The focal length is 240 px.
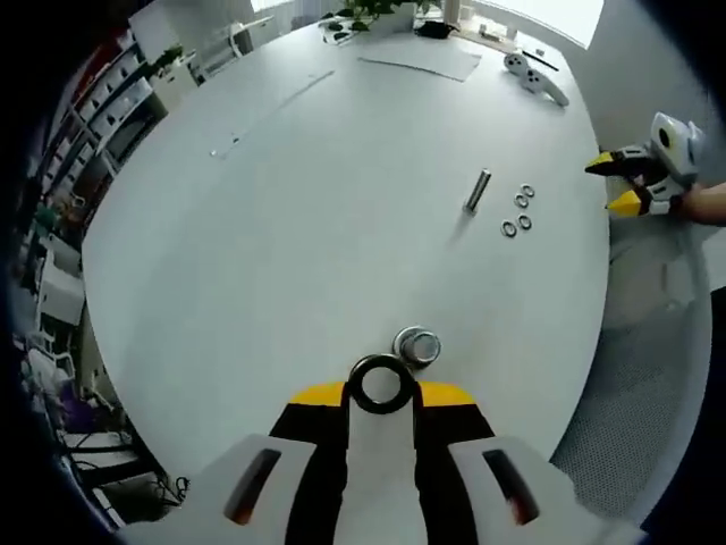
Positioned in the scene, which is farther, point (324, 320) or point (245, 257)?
point (245, 257)

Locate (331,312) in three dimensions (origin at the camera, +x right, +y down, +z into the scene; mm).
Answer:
(-41, 33, 213)

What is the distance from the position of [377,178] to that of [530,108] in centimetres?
38.4

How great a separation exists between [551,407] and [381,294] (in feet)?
0.712

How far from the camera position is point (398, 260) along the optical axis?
0.226 meters

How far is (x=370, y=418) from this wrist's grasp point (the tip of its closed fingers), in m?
0.094

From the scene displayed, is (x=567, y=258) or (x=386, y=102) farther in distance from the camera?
(x=386, y=102)

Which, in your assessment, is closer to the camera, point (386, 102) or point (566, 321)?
point (566, 321)

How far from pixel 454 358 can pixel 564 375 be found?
0.134 m

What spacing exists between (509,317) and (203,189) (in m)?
0.430

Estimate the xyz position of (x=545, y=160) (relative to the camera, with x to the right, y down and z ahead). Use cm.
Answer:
(25.5, -17.5, 26.8)

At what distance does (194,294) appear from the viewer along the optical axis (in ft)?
0.736

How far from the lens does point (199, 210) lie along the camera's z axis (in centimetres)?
26.2

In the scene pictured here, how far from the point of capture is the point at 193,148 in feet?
1.040

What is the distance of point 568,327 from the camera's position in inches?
7.70

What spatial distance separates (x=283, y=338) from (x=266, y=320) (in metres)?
0.026

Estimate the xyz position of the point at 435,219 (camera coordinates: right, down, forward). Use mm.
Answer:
(60, -58, 238)

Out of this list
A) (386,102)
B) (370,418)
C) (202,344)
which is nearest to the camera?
(370,418)

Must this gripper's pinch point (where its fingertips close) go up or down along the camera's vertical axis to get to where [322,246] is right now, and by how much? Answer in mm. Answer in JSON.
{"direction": "up", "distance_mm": 80}

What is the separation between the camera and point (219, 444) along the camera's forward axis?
0.171m

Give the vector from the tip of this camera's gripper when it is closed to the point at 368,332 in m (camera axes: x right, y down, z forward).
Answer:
(-0.005, -0.002, 0.083)

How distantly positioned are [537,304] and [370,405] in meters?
0.193

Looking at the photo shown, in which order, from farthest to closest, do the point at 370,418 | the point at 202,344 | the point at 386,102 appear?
the point at 386,102
the point at 202,344
the point at 370,418

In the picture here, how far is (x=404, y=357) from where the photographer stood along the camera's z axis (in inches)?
7.38

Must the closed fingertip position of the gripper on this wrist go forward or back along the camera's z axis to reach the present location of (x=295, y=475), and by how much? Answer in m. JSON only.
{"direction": "back", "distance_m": 0.081}

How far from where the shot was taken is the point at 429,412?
75 millimetres

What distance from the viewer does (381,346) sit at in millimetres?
203
